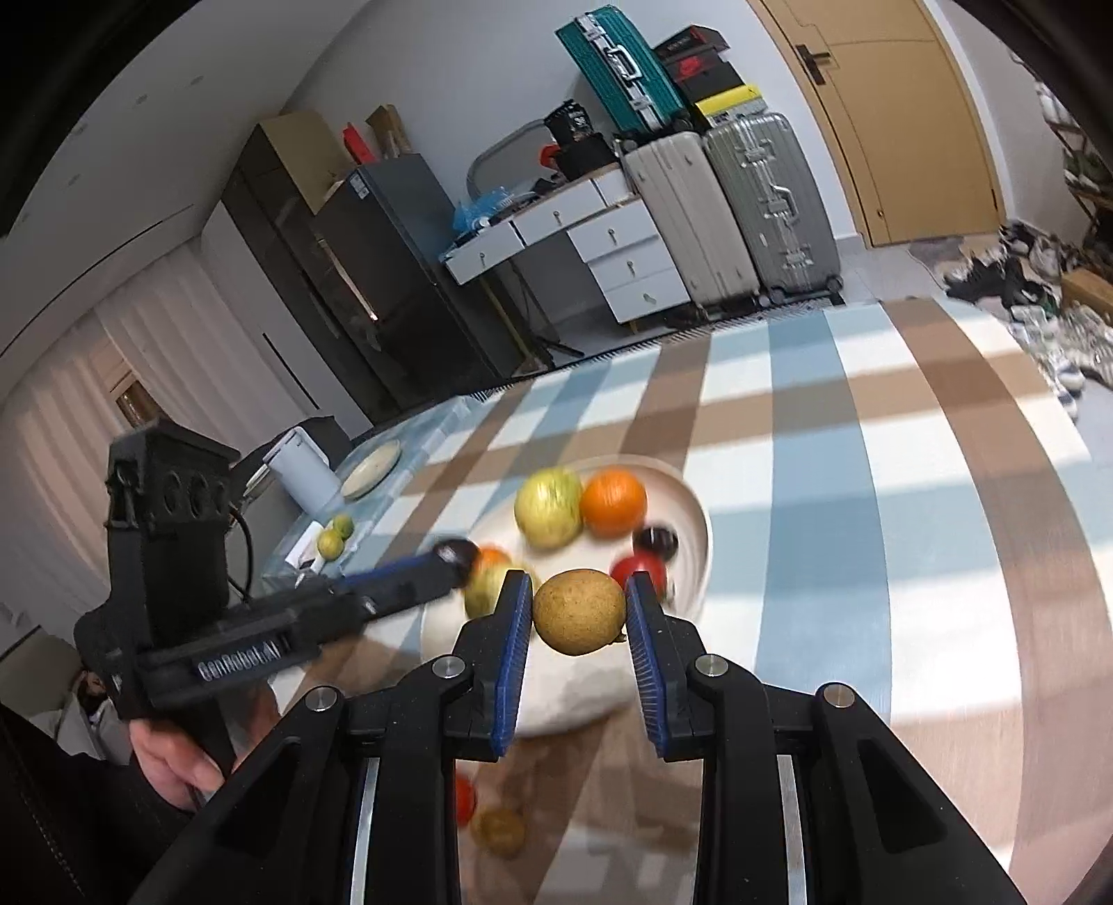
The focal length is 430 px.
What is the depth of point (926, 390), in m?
0.230
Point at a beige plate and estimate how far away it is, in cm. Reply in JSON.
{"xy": [565, 693], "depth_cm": 21.1}
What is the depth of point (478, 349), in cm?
219.2
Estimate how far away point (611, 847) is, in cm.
13.6
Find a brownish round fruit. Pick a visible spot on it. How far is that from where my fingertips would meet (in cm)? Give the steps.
Where the fingertips would meet: pixel (578, 599), depth: about 12.9 cm
Brownish round fruit: pixel (581, 604), depth: about 11.3 cm
Forward = object depth - fingertip depth = 11.3 - 12.9 = -1.6 cm
Right of the fingertips: about 0.1 cm
Down from the fingertips: about -0.3 cm
Straight-line distance = sqrt(forward^2 + right^2 + down^2) = sqrt((-1.6)^2 + 0.1^2 + (-0.3)^2) = 1.6 cm
